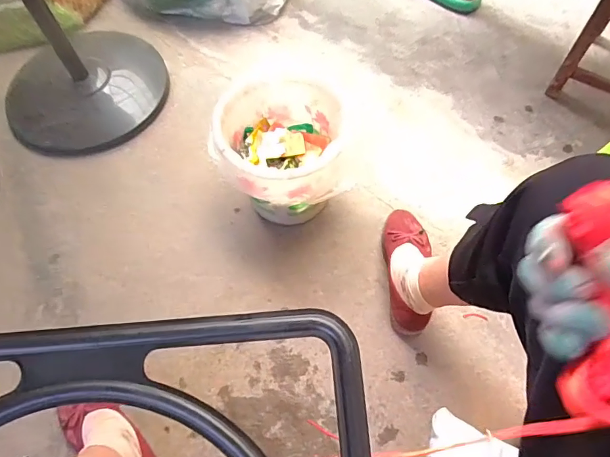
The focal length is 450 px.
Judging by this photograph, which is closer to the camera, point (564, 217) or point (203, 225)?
point (564, 217)

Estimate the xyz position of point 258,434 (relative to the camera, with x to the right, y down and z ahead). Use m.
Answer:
(-0.076, 0.340, 0.734)

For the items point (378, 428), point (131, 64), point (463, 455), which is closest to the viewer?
point (463, 455)

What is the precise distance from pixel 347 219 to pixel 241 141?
0.260 metres

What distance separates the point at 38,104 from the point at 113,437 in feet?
2.509

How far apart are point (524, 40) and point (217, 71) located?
79.4 cm

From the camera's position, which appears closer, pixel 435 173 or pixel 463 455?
pixel 463 455

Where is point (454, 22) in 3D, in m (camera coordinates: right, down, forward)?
(0.405, -0.557, 1.208)

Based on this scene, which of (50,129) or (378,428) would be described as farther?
(50,129)

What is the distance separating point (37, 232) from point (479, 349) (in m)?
0.887

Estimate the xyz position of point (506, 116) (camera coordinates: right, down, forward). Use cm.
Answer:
(47.3, -26.3, 104.3)

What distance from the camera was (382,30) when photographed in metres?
1.216

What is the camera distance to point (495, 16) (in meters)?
1.191

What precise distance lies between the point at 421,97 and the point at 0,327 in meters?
1.010

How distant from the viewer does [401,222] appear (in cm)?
85.1

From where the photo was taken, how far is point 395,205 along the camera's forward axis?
926mm

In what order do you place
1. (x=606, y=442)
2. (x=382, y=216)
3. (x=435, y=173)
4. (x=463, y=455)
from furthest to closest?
(x=435, y=173) > (x=382, y=216) > (x=463, y=455) > (x=606, y=442)

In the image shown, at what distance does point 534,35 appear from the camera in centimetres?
115.1

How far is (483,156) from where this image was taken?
3.275 ft

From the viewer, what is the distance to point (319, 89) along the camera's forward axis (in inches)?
31.82

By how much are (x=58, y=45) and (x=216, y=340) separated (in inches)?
37.13

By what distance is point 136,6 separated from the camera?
123.1 cm

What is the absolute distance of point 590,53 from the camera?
3.668 ft
